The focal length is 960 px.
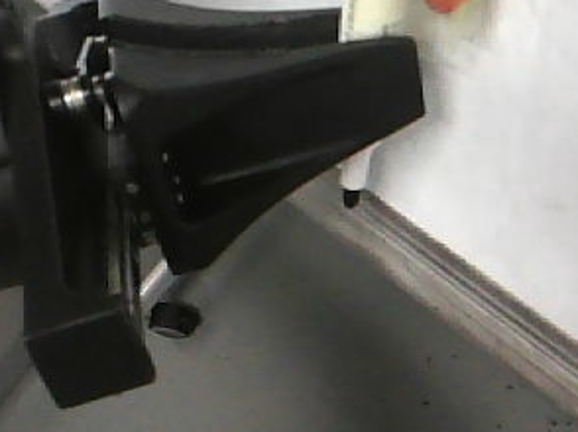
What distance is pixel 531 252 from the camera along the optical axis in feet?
0.808

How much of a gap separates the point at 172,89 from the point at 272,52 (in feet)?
0.116

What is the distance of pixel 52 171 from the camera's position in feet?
0.603

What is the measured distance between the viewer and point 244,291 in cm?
141.4

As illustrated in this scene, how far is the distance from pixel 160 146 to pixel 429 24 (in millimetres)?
84

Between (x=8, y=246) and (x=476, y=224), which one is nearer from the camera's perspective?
(x=8, y=246)

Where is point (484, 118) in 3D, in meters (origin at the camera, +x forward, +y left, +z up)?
(0.245, -0.050, 0.025)

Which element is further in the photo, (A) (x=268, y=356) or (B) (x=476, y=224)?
(A) (x=268, y=356)

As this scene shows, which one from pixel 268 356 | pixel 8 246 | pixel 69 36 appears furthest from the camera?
pixel 268 356

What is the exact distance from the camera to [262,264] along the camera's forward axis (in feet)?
4.637

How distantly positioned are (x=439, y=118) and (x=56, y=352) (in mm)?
132

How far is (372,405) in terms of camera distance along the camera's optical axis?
1.246m

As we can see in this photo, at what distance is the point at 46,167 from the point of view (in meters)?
0.184

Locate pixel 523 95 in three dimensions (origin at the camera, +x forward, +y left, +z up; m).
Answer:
(0.234, -0.057, 0.029)

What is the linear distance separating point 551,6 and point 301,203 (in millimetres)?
113

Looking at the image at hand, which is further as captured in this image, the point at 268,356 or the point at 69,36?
the point at 268,356

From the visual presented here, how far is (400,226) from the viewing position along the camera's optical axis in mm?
281

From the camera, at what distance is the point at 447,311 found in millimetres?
270

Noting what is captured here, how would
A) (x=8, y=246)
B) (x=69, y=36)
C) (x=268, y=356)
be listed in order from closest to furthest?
1. (x=8, y=246)
2. (x=69, y=36)
3. (x=268, y=356)

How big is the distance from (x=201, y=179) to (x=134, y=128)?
2.2 centimetres

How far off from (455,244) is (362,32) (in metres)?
0.067

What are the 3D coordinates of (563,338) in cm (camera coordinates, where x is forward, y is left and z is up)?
(24.4, -7.1, -3.2)

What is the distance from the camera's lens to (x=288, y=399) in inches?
51.91
